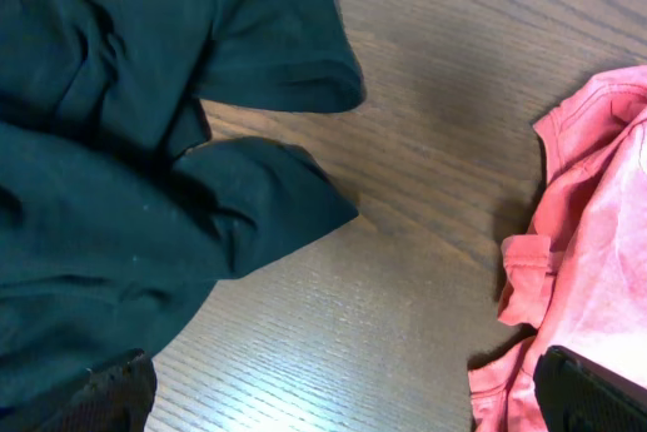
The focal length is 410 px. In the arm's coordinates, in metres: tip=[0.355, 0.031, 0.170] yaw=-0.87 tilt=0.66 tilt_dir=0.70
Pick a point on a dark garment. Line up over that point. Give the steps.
Dark garment: at (101, 223)
Going straight down, the gripper lands at: (342, 329)
Gap right in the picture ~ -0.146 m
Gap up in the picture ~ 0.061 m
Picture right, in the arm's axes = (cos(yaw), sin(yaw)) = (cos(-0.87), sin(-0.87)) = (0.645, -0.764)
Picture up, in the arm's axes = (-sin(yaw), cos(yaw)) = (0.764, 0.645)
Move = gap right * picture right + gap up * picture up = -0.146 * (0.645, -0.764) + 0.061 * (0.764, 0.645) = (-0.048, 0.151) m
Target = tip + move = (0.355, 0.031) + (-0.048, 0.151) = (0.307, 0.182) m
Distance to move = sqrt((-0.048)**2 + 0.151**2) = 0.158 m
Lined up before moving (within 0.02 m)? 0.158 >= 0.02, so no
